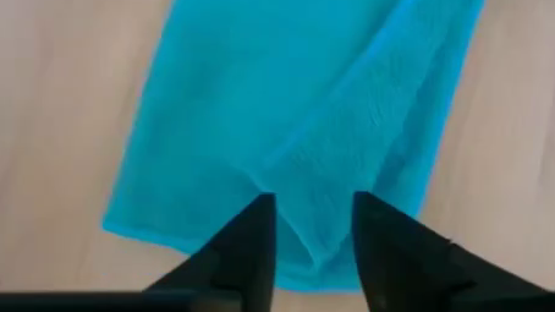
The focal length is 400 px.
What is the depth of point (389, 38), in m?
0.181
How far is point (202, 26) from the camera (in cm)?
18.6
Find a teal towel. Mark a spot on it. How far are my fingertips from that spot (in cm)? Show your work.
Where the fingertips would meet: at (309, 214), depth ≈ 11.0 cm
Teal towel: at (311, 54), depth ≈ 18.2 cm
Ahead = object depth - fingertip depth = 18.2 - 11.0 = 7.2 cm
Right of the fingertips ≈ 0.8 cm
Down from the fingertips ≈ -6.1 cm
Total distance = √(ahead² + right² + down²) = √(7.2² + 0.8² + (-6.1)²) = 9.5 cm
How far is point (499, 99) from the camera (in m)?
0.179
